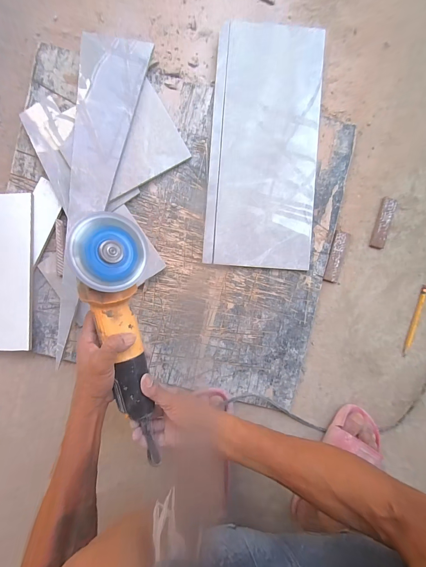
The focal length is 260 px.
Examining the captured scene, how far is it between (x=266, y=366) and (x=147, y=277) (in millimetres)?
284

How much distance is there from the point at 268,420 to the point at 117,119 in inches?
24.11

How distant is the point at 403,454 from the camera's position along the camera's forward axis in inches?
19.89

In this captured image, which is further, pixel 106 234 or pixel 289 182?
pixel 289 182

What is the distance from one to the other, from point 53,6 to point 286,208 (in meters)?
0.594

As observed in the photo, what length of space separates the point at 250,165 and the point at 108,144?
0.848ft

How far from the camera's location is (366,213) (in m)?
0.518

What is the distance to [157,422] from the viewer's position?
407mm

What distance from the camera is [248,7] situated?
51.4cm

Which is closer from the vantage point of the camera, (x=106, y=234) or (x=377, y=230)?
(x=106, y=234)

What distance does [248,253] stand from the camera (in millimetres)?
491

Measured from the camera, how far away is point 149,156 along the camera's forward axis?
1.590 feet

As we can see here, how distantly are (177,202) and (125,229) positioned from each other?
0.189 meters

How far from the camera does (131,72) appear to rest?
0.473 metres

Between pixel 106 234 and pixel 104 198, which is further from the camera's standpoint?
pixel 104 198

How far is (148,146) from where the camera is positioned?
483 millimetres

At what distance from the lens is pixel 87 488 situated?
31.9 centimetres

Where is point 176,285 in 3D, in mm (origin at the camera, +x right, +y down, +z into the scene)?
(-70, 4, 508)

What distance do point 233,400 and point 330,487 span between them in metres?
0.218

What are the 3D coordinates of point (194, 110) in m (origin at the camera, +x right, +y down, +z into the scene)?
(-0.035, -0.329, 0.498)

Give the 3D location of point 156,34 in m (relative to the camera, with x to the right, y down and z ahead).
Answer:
(-0.111, -0.487, 0.513)
